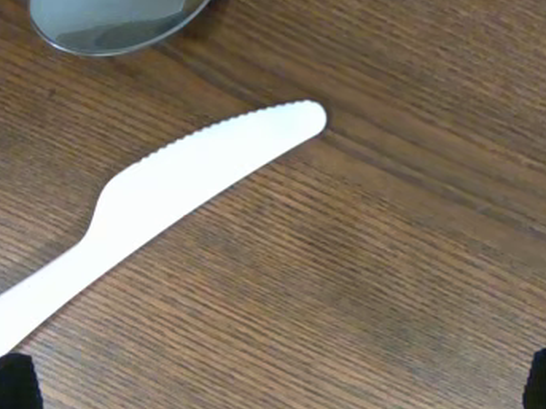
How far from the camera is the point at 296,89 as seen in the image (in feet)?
0.537

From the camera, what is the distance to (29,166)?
0.544ft

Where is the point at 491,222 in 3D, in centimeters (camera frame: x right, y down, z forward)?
(6.8, 0.5, 15.9)

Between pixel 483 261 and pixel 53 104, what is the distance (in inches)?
5.70

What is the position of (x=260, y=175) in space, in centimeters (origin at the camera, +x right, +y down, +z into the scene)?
(-0.4, -0.9, 16.3)

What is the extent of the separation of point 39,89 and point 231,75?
0.062m

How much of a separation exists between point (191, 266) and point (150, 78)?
0.061 meters

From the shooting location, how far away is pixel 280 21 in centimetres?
16.5

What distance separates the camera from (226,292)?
16.2cm

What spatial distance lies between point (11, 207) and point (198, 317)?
2.70 inches

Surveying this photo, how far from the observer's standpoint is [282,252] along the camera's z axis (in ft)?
0.530

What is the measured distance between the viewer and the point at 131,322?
6.38 inches

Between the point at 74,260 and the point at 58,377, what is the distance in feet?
0.121

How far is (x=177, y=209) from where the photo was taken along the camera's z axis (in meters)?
0.161

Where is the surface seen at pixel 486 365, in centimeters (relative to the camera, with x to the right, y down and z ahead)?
(6.6, 4.9, 15.8)

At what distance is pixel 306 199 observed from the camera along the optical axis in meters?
0.162

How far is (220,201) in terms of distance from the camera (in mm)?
163

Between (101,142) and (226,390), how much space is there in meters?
0.087
